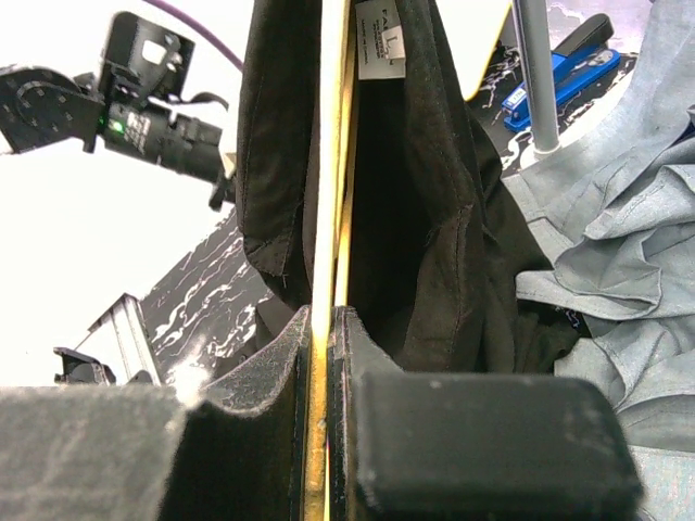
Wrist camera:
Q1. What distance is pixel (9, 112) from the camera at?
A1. Maybe 12.5 inches.

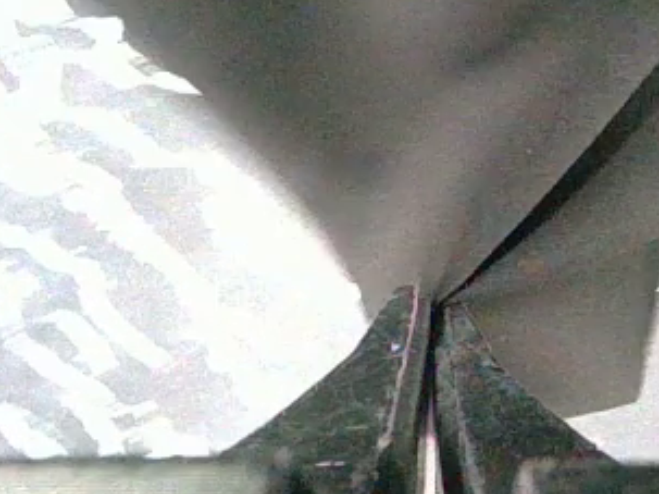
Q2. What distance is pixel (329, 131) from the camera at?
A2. Maybe 9.7 inches.

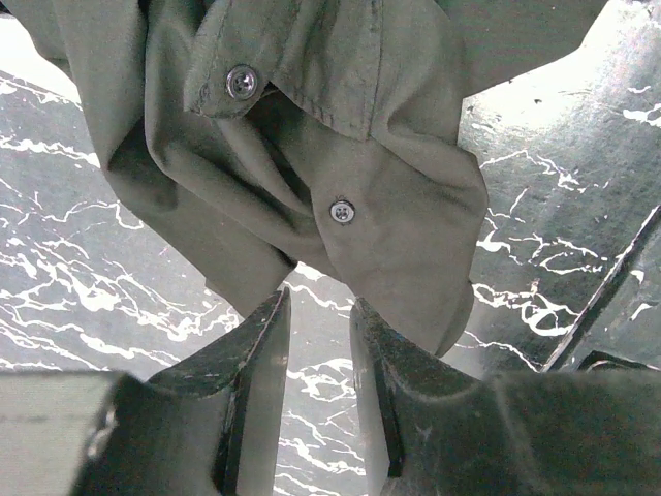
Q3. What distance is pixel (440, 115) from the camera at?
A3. Maybe 7.8 inches.

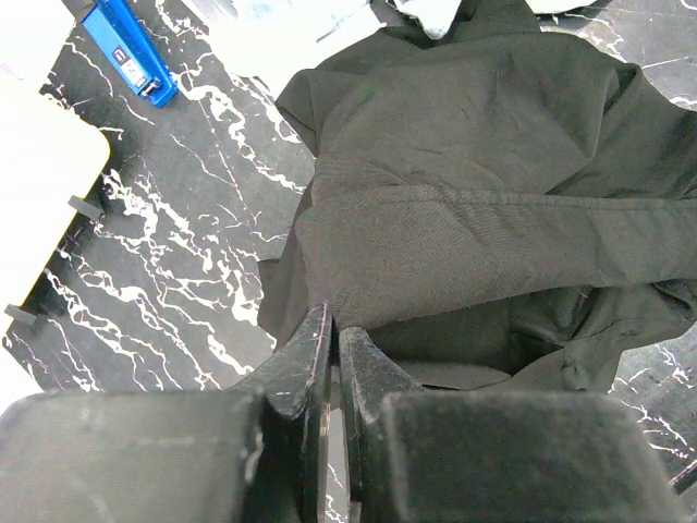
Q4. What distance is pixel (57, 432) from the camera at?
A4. Maybe 1.3 inches.

